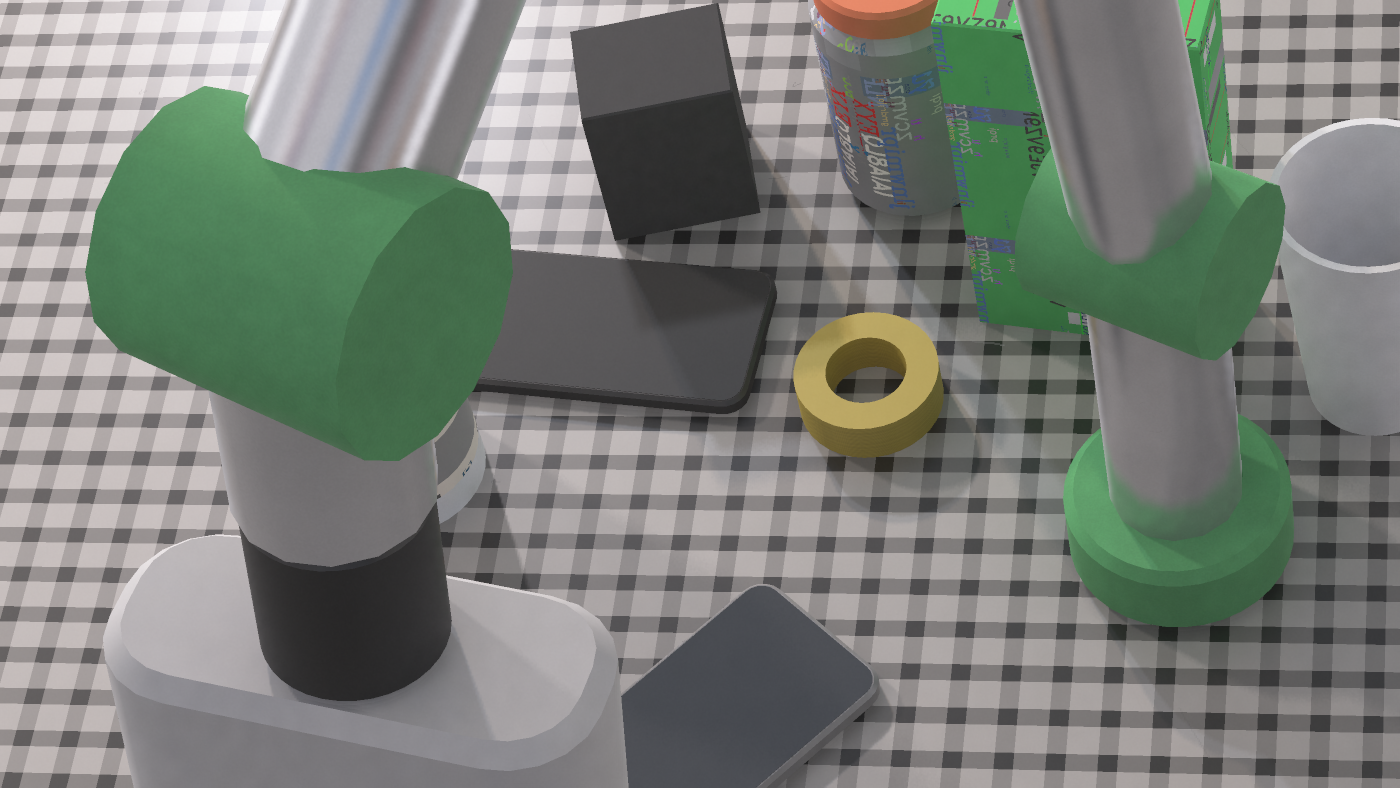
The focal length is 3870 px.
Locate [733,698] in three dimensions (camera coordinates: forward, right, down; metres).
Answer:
(1.445, 0.012, 0.114)

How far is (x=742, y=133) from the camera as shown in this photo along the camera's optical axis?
5.108 ft

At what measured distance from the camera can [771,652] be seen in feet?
4.771

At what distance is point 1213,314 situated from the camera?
130.0 centimetres

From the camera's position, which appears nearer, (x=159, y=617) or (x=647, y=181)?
(x=159, y=617)

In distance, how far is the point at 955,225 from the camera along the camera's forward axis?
5.167ft

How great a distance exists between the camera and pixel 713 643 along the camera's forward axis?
4.793ft

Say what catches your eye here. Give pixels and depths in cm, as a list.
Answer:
- phone [631,332]: 155.8 cm

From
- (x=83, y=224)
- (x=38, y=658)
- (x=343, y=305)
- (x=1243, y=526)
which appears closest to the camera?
(x=343, y=305)

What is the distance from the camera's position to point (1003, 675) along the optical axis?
1442 mm

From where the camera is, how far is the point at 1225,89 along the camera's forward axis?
143.9cm

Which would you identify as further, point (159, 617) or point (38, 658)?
point (38, 658)

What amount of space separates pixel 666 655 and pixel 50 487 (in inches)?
10.95

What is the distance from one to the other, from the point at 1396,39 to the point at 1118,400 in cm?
30.7

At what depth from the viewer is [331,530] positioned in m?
0.885

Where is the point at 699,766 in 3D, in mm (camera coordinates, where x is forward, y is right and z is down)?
(1429, 0, 137)

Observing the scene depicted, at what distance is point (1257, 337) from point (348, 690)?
0.669m

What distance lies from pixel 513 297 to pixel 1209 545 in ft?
1.054
